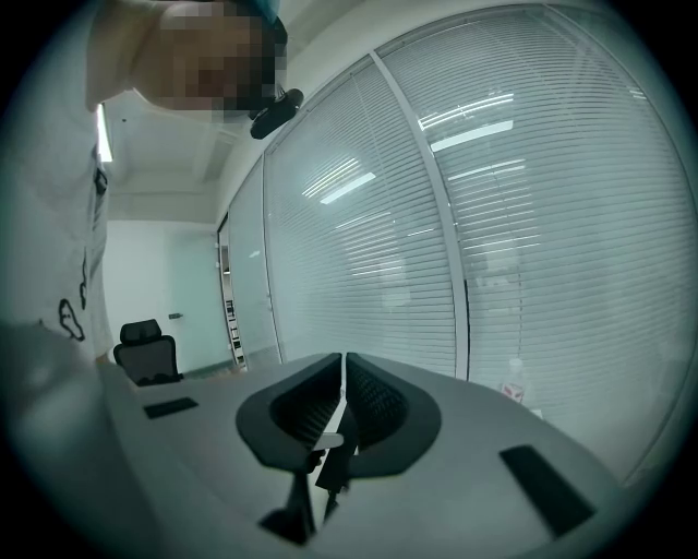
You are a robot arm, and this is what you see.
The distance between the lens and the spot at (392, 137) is five hundred ten millimetres.
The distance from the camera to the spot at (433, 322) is four hundred eighty-two millimetres.
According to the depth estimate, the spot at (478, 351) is three hundred ninety-two millimetres from the camera.
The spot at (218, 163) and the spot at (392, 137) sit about three thousand two hundred eighty-one millimetres from each other.
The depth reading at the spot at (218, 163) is two thousand ninety-nine millimetres.
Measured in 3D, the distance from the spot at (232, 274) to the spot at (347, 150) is one thousand seven hundred ninety-nine millimetres.
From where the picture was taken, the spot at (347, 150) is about six hundred thirty-eight millimetres away.
